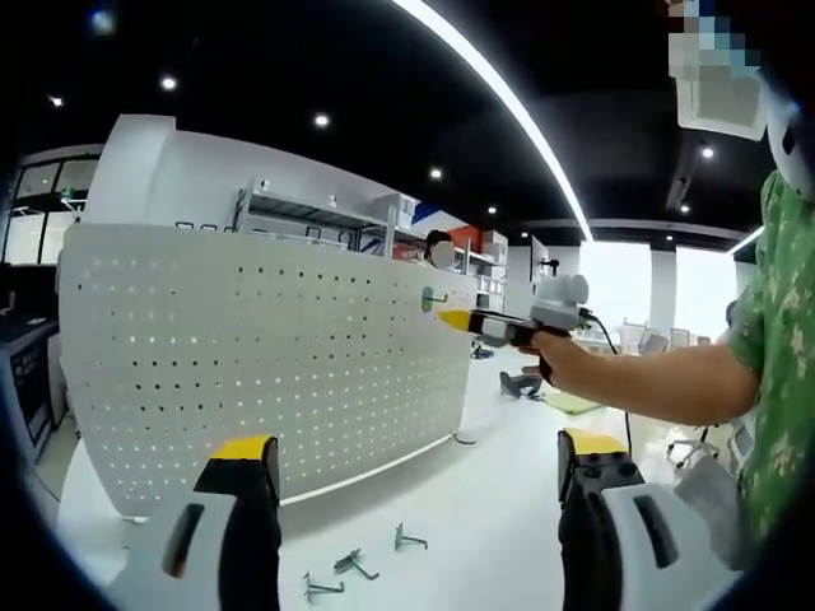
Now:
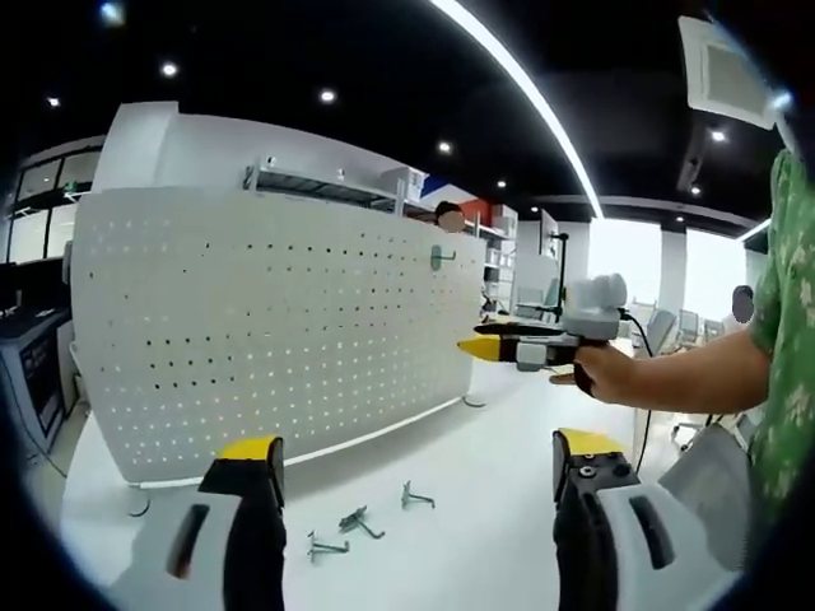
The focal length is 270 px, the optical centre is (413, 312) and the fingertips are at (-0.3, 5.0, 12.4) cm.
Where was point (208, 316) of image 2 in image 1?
[196, 340]
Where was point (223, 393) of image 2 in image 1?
[211, 420]
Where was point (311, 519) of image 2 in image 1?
[306, 561]
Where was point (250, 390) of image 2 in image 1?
[238, 417]
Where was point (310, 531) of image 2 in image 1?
[305, 572]
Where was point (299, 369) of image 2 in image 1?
[289, 398]
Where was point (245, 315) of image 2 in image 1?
[232, 344]
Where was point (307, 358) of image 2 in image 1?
[297, 387]
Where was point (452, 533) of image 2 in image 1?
[446, 573]
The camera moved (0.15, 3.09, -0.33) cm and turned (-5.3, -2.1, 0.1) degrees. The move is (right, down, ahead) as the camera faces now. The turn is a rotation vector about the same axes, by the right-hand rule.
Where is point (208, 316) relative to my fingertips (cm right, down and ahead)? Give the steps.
Same point in image 1: (196, 340)
Lens distortion: too large to triangulate
Depth by eye ≈ 23.2 cm
Right of the camera ≈ -22.5 cm
Down from the camera ≈ 0.5 cm
From the fingertips = (right, down, depth) − fingertips = (-22.5, 0.5, 23.2) − (-0.3, 5.0, 12.4) = (-22.2, -4.5, 10.8) cm
If I closed now, would that point be between the fingertips? no
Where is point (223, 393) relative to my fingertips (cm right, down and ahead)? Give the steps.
Same point in image 1: (211, 420)
Lens distortion: too large to triangulate
Depth by eye ≈ 25.2 cm
Right of the camera ≈ -22.8 cm
Down from the camera ≈ 9.8 cm
From the fingertips = (right, down, depth) − fingertips = (-22.8, 9.8, 25.2) − (-0.3, 5.0, 12.4) = (-22.5, 4.8, 12.8) cm
If I closed now, would that point be between the fingertips? no
